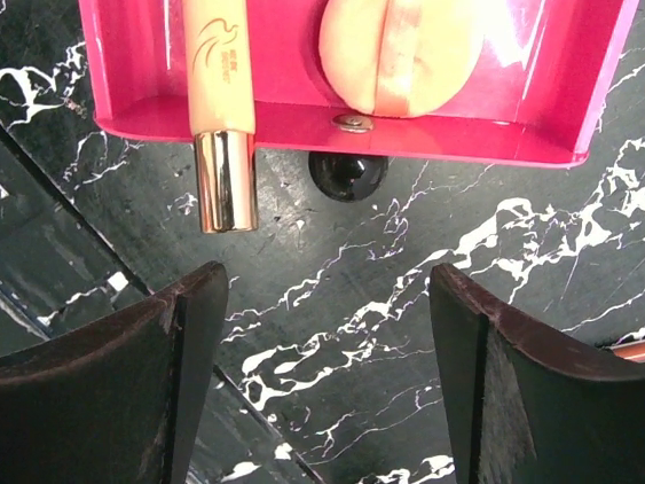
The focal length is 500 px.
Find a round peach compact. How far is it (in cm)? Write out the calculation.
Pixel: (402, 16)
Edges: (320, 32), (482, 32)
Apparent span = 482 − 320 = 162 px
True span ≈ 5.8 cm
Distance from the camera = focal length × true span ÷ apparent span = 500 × 5.8 ÷ 162 = 17.9 cm
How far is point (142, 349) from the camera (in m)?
0.089
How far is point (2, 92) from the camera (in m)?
0.242
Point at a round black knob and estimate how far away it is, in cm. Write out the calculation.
Pixel: (348, 174)
Edges: (312, 176), (382, 179)
Apparent span = √((382 − 312)² + (179 − 176)²) = 70 px
True span ≈ 2.6 cm
Distance from the camera = focal length × true span ÷ apparent span = 500 × 2.6 ÷ 70 = 18.6 cm
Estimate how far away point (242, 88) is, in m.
0.143
